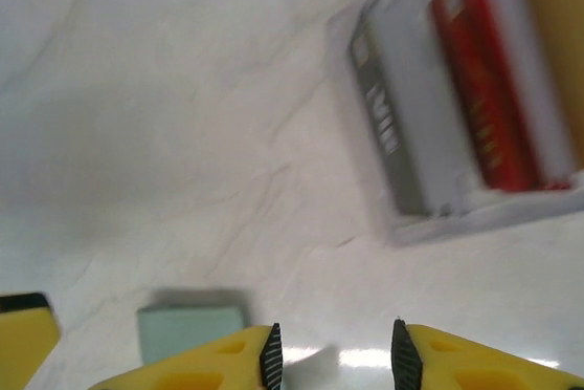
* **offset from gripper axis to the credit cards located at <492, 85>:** Right by 5.6cm, then up by 4.2cm.
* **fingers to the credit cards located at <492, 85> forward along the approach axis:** 8.1cm.
